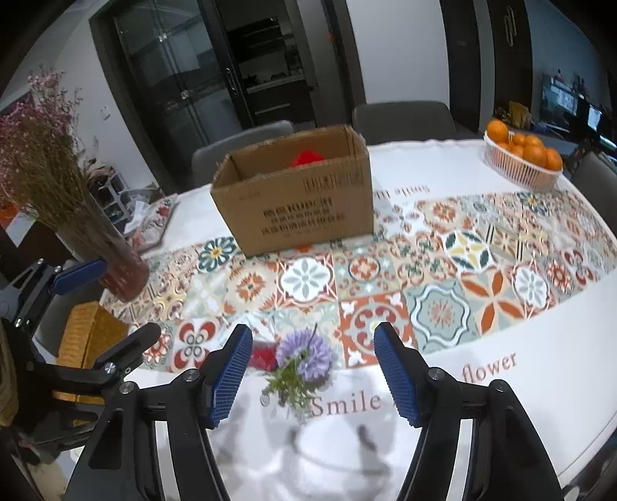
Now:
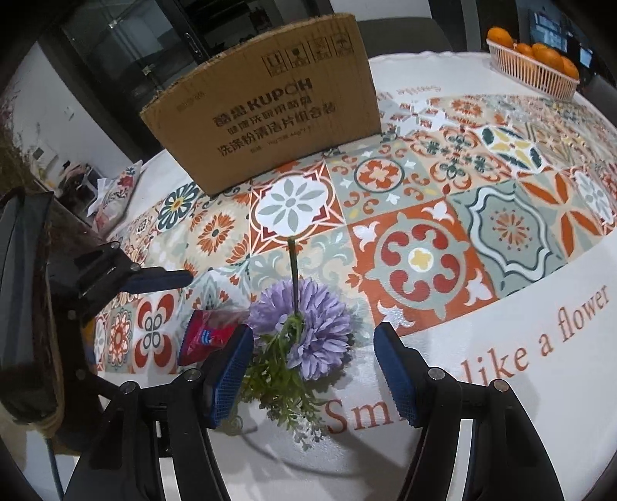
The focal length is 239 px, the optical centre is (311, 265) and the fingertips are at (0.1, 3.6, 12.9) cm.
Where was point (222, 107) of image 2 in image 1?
[271, 205]
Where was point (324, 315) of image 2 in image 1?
[319, 350]
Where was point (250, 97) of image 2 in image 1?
[290, 203]
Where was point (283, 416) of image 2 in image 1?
[289, 401]
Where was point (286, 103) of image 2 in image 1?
[313, 211]
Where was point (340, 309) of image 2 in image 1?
[327, 348]
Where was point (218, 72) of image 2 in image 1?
[272, 183]
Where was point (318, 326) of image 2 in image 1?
[315, 355]
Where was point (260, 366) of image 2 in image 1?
[283, 372]
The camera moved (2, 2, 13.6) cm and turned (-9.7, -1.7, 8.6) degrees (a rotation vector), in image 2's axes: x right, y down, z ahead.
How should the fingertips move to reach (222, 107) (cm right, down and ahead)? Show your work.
Same point in image 1: (271, 205)
Lens distortion: too large to triangulate
Depth ≈ 18.1 cm
Right of the camera ≈ -8.6 cm
Down from the camera ≈ -15.3 cm
From the fingertips = (right, down, depth) - fingertips = (-8.6, -15.3, 18.1) - (0.1, 3.6, 12.9) = (-8.7, -18.9, 5.2) cm
Would closing now pinch that exact spot? no
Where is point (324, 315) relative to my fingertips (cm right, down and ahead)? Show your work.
Same point in image 1: (319, 350)
Lens distortion: small
Without the rotation = (319, 350) rotated by (9.7, 1.7, -8.6) degrees = (335, 304)
Disparity in x = 335 - 324 = 11 px
Pixels from centre = 335 - 311 = 24 px
Depth = (focal length × move right - pixels from centre × move ahead) / disparity = (239 × 2 - 24 × 13.6) / 11 = (478 - 326.4) / 11 = 151.6 / 11 = 13.8 cm
Right of the camera = (x - centre x) × depth / focal length = (324 - 311) × 13.8 / 239 = 0.8 cm
Down from the camera = (y - centre y) × depth / focal length = (315 - 265) × 13.8 / 239 = 2.9 cm
From the fingertips = (right, down, depth) - fingertips = (0.8, 2.9, 13.8) - (0.1, 3.6, 12.9) = (0.7, -0.7, 0.9) cm
Would closing now pinch that exact spot? maybe
